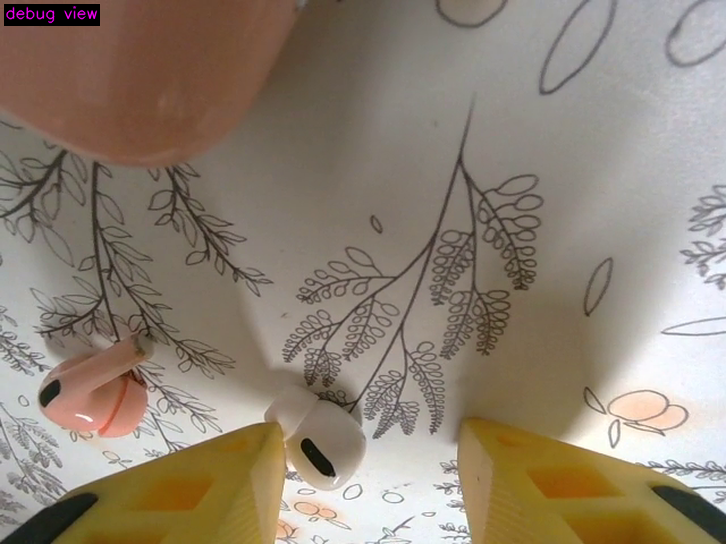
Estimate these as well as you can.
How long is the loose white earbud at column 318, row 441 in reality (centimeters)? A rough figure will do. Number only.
2
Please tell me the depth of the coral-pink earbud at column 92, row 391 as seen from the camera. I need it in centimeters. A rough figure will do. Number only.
9
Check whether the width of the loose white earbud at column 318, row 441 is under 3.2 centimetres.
yes
